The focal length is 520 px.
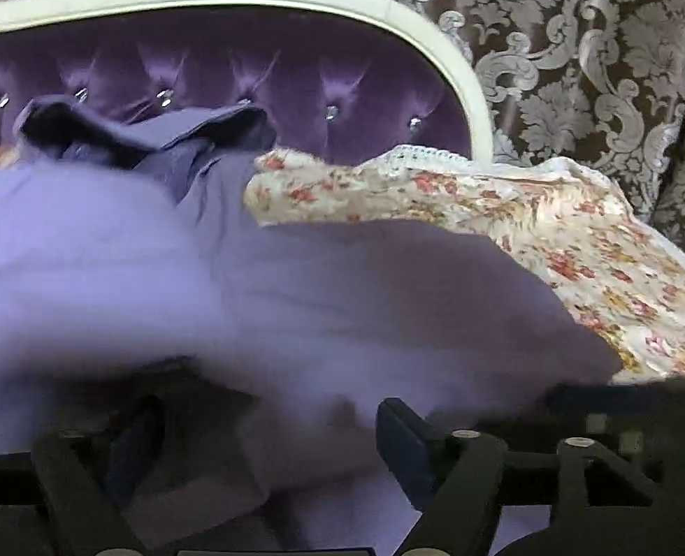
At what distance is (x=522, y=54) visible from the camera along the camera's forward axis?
58.1 centimetres

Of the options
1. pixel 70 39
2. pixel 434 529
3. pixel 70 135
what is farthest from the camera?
pixel 70 39

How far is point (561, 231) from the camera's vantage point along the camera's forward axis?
1.545 feet

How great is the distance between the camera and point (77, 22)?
1.463ft

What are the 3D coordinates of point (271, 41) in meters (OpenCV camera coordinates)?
(-0.067, -0.242, 0.495)

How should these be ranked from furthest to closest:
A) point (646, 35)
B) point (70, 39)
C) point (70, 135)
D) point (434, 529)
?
point (646, 35)
point (70, 39)
point (70, 135)
point (434, 529)

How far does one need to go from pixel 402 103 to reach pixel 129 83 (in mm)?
291

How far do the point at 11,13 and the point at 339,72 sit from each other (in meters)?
0.366

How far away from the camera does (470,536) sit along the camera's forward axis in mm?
67

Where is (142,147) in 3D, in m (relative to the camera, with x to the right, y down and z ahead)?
(-0.142, -0.096, 0.352)

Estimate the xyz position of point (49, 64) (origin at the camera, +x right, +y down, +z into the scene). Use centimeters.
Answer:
(-29.1, -22.3, 44.2)

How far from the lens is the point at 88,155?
336 millimetres

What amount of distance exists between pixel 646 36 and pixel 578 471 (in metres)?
0.662

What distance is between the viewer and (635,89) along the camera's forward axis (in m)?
0.576

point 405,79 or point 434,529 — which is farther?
point 405,79

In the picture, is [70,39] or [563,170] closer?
[70,39]

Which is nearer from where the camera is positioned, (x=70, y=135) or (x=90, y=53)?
(x=70, y=135)

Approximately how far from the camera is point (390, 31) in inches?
21.16

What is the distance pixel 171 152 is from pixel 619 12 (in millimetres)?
578

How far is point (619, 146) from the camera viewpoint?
2.060ft

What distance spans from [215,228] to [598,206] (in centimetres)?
47.5

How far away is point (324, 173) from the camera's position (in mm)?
474

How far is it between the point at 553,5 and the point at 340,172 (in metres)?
0.352
